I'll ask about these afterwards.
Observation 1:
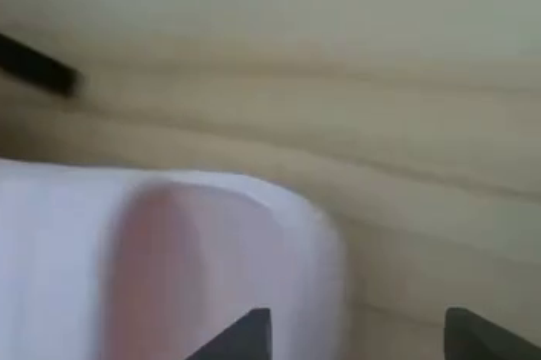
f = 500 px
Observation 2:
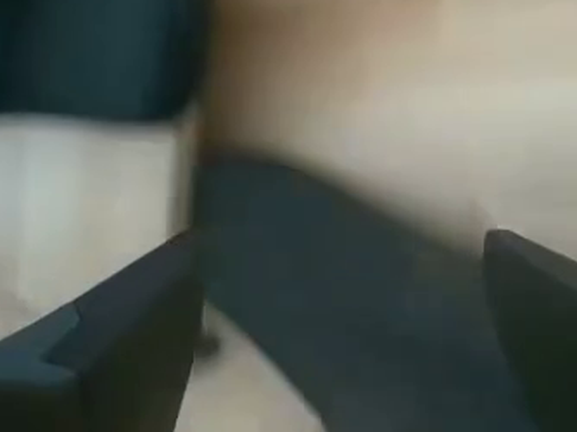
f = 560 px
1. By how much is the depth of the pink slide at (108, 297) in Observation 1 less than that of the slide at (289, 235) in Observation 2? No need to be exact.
5 inches
